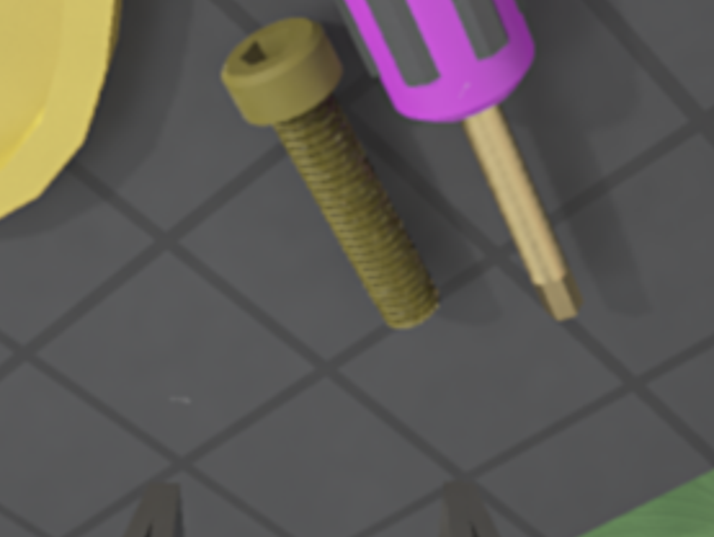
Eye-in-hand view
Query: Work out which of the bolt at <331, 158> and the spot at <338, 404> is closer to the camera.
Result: the bolt at <331, 158>
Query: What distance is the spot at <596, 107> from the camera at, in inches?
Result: roughly 8.2 inches
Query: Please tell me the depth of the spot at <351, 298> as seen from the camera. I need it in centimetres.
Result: roughly 23.7 centimetres
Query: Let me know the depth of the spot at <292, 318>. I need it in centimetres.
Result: roughly 24.1 centimetres
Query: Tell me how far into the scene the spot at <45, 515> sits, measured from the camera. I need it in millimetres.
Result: roughly 283 millimetres
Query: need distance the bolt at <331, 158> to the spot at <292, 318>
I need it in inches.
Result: roughly 2.0 inches
